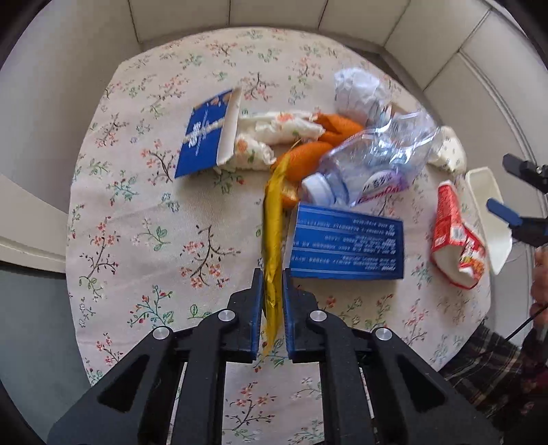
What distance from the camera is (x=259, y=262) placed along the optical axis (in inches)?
6.92

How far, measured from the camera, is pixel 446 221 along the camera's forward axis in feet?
0.622

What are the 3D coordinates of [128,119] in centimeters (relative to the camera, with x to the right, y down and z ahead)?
(-17.8, -12.8, 19.1)

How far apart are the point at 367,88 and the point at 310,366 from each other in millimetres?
304

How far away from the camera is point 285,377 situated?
5.92 inches

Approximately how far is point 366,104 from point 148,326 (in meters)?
0.327

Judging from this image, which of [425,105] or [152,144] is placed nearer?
[152,144]

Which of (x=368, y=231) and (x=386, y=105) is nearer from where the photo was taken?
(x=368, y=231)

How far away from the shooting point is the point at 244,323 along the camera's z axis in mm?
76

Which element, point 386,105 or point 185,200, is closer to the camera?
point 185,200

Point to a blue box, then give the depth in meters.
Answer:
[346, 244], 0.152 meters

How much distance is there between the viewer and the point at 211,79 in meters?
0.218

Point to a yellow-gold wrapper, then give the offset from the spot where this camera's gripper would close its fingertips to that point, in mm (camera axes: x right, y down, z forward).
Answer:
(272, 219), offset (-1, -38, 30)

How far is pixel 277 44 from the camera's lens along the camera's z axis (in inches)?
10.24

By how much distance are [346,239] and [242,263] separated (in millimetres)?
86

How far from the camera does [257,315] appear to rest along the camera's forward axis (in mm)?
81

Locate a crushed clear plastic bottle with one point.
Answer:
(373, 161)

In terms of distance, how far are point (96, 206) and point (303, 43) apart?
0.408 meters

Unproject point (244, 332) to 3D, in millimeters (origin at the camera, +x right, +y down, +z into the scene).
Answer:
(-11, 41, 72)

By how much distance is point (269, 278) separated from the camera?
14.1 centimetres
